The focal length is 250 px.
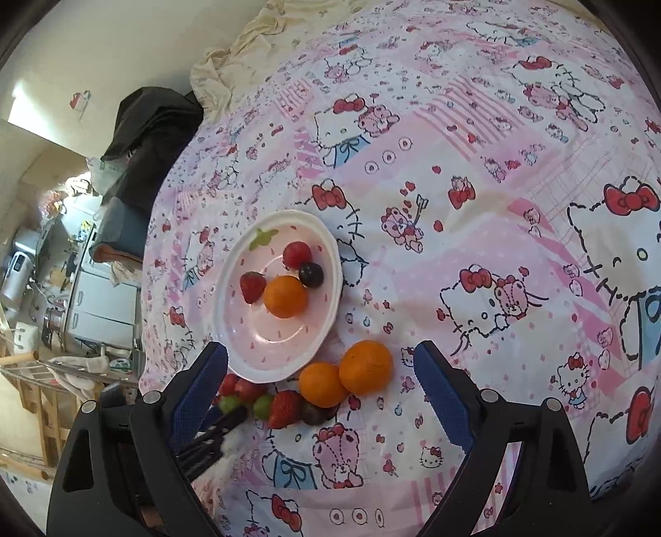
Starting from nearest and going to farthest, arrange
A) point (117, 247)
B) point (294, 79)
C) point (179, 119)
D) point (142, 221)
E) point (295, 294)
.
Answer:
point (295, 294)
point (294, 79)
point (117, 247)
point (142, 221)
point (179, 119)

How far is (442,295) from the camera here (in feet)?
0.54

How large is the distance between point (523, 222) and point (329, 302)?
0.19 m

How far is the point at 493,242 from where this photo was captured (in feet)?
0.51

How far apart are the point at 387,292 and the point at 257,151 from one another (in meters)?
0.36

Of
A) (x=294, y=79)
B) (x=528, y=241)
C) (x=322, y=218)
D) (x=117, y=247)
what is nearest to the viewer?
(x=528, y=241)

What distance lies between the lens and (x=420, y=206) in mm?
207

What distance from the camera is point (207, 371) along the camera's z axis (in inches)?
3.46

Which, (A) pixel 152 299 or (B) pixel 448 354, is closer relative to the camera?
(B) pixel 448 354

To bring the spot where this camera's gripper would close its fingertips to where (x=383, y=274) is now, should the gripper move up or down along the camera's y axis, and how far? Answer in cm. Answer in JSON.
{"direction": "up", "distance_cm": 3.6}

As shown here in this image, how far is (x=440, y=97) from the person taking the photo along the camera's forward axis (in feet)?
0.66

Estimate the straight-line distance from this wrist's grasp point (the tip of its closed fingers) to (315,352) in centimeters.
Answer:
8.8

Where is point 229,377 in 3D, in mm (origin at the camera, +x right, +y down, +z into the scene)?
(-107, 121, 271)

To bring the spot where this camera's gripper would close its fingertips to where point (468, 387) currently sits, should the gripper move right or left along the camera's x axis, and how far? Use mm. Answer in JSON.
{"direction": "right", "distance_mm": 51}

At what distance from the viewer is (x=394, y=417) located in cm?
16.7

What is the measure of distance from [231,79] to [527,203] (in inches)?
49.84

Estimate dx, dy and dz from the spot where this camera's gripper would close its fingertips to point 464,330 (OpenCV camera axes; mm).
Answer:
(96, 1, 20)

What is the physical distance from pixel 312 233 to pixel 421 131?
0.524 feet

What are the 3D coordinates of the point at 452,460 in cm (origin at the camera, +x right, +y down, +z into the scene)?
(9.0, 12.7, 12.1)

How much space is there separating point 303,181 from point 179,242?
0.32 meters

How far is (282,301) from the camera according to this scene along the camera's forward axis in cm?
24.4

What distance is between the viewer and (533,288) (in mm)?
123

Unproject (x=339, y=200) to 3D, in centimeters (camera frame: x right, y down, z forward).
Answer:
(2.1, -7.8, 26.1)

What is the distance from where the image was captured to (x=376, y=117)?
10.05 inches

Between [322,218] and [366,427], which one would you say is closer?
[366,427]

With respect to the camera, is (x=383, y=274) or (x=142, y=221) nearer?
(x=383, y=274)

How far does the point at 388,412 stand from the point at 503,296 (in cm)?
12.0
